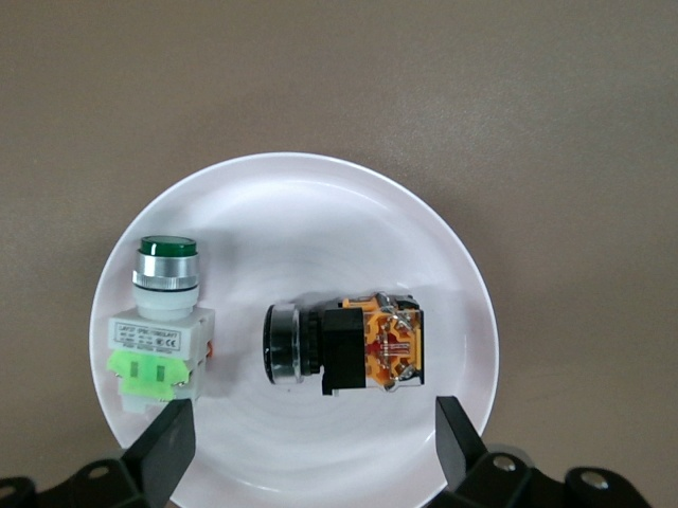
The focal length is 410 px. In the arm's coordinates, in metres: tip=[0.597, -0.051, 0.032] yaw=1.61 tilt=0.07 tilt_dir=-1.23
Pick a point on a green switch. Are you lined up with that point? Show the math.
Green switch: at (159, 323)
Where the gripper would land: (317, 393)
Gap right in the picture ≈ -0.067 m
Gap up in the picture ≈ 0.030 m
Picture right, in the arm's axes = (cos(yaw), sin(yaw)) = (cos(1.61), sin(1.61)) = (-0.039, 0.999)
Picture up, in the arm's axes = (-sin(yaw), cos(yaw)) = (-0.999, -0.039)
Move = gap right * picture right + gap up * picture up = -0.067 * (-0.039, 0.999) + 0.030 * (-0.999, -0.039) = (-0.027, -0.068) m
Target = tip + move = (0.597, -0.051) + (-0.027, -0.068) = (0.570, -0.119) m
Distance to move = sqrt((-0.027)^2 + (-0.068)^2) = 0.073 m
Lined up (within 0.02 m)? 0.073 >= 0.02, so no
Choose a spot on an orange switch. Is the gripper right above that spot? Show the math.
Orange switch: at (345, 345)
Where the gripper would land: (317, 393)
Gap right in the picture ≈ 0.012 m
Gap up in the picture ≈ 0.021 m
Picture right, in the arm's axes = (cos(yaw), sin(yaw)) = (cos(1.61), sin(1.61)) = (-0.039, 0.999)
Picture up, in the arm's axes = (-sin(yaw), cos(yaw)) = (-0.999, -0.039)
Move = gap right * picture right + gap up * picture up = 0.012 * (-0.039, 0.999) + 0.021 * (-0.999, -0.039) = (-0.021, 0.011) m
Target = tip + move = (0.597, -0.051) + (-0.021, 0.011) = (0.576, -0.040) m
Distance to move = sqrt((-0.021)^2 + 0.011^2) = 0.024 m
Lined up (within 0.02 m)? 0.024 >= 0.02, so no
